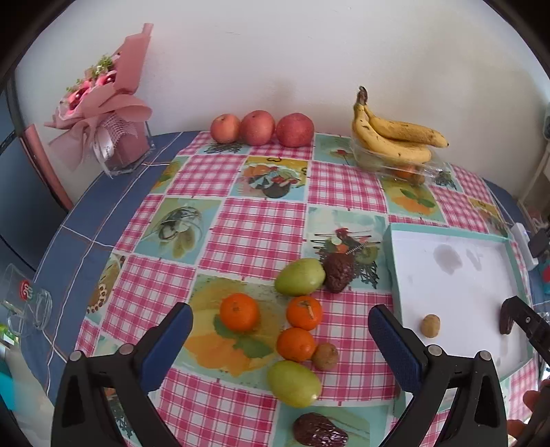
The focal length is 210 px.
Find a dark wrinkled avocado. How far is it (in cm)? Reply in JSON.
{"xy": [339, 267], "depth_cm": 21.2}
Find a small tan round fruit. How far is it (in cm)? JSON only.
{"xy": [430, 326], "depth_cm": 17.0}
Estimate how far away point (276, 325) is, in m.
0.208
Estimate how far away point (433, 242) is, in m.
0.250
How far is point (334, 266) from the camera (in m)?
0.214
